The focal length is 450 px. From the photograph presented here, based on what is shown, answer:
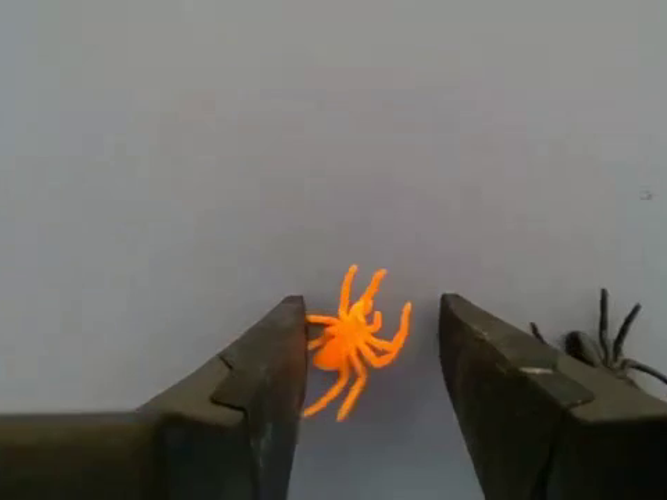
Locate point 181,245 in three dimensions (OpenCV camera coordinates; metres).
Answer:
(-0.035, -0.001, 0.103)

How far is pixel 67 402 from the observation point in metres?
0.10

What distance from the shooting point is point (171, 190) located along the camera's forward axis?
0.342ft

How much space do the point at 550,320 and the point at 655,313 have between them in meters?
0.02

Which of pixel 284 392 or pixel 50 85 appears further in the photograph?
pixel 50 85

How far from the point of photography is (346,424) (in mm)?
98

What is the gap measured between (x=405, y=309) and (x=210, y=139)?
60 mm

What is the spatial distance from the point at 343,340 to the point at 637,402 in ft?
0.18

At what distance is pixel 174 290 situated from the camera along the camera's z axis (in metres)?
0.10

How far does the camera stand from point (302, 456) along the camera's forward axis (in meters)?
0.10

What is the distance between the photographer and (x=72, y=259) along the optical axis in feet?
0.33

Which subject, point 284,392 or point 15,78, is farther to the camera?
point 15,78

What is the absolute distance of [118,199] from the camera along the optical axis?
10.4 cm

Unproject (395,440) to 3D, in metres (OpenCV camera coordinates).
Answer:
(0.013, 0.041, 0.098)

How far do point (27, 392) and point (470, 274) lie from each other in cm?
10.2

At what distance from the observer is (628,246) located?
0.11m
